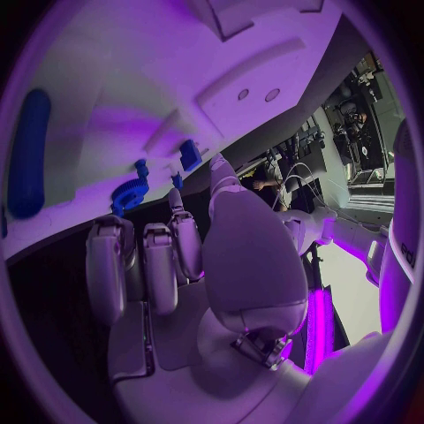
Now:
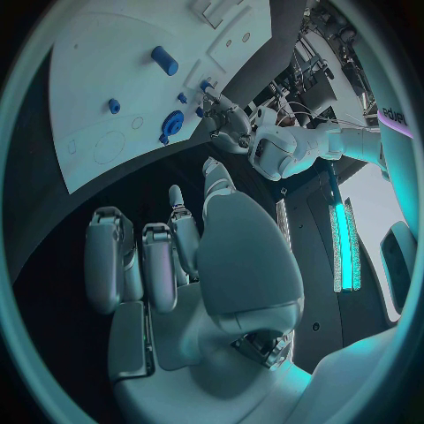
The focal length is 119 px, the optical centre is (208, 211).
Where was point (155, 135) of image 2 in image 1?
[104, 205]
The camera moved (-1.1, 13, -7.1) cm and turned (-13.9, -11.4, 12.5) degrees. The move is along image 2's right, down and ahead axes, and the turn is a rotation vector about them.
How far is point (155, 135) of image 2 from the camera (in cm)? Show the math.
In image 1: (104, 205)
Lens distortion: too large to triangulate
Depth ≈ 24.5 cm
